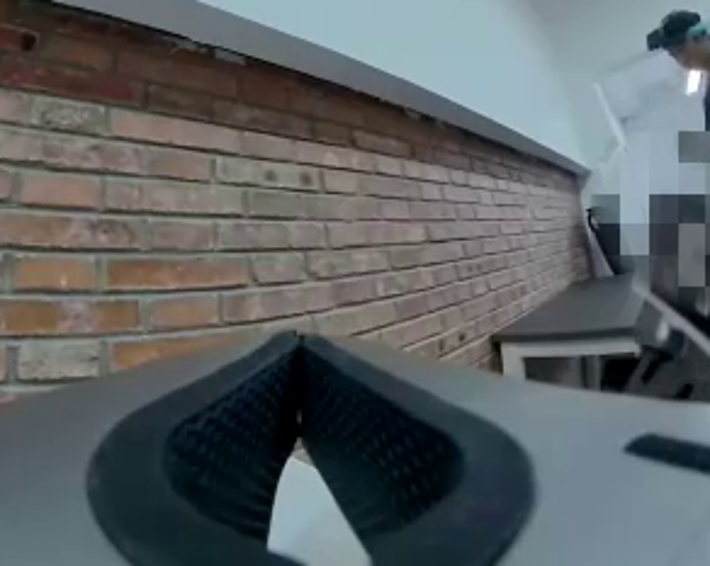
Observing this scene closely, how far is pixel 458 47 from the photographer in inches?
43.10

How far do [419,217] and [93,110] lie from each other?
2.762 ft

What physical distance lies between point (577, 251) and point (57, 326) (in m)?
2.669

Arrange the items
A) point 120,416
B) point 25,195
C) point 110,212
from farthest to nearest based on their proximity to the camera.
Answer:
1. point 110,212
2. point 25,195
3. point 120,416

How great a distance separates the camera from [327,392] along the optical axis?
0.106 m

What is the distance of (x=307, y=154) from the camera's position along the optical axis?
751 mm

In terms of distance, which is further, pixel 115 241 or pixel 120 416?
pixel 115 241

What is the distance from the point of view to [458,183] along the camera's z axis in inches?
48.36

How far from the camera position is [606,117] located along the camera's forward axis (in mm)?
2500

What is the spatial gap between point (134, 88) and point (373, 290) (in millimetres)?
651

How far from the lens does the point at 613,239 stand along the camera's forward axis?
229.1 cm

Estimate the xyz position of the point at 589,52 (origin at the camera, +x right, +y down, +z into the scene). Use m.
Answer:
(2.032, -1.709, 2.425)

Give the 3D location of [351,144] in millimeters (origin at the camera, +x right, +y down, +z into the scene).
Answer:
(-3, -333, 853)

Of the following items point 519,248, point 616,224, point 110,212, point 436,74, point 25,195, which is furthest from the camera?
point 616,224

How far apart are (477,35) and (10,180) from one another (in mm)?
1621

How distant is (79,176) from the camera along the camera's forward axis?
0.427 meters

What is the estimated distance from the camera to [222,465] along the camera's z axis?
0.083m

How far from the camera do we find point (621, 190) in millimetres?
3053

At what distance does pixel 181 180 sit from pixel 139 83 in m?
0.187

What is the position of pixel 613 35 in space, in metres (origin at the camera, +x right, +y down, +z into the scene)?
(2.215, -1.781, 2.272)

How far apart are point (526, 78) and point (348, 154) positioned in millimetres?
1427

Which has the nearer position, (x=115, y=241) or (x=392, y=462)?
(x=392, y=462)

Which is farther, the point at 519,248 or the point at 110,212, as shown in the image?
the point at 519,248
